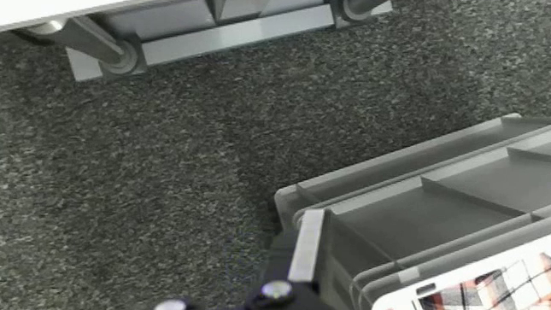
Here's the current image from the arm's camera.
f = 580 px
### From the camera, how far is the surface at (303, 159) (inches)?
around 48.9 in

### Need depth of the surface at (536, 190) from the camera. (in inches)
around 27.0 in

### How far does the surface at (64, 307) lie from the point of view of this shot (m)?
around 1.206 m

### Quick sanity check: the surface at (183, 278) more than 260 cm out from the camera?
no

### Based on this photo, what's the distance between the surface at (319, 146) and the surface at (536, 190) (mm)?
around 606 mm

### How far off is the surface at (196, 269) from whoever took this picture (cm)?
around 123.2 cm

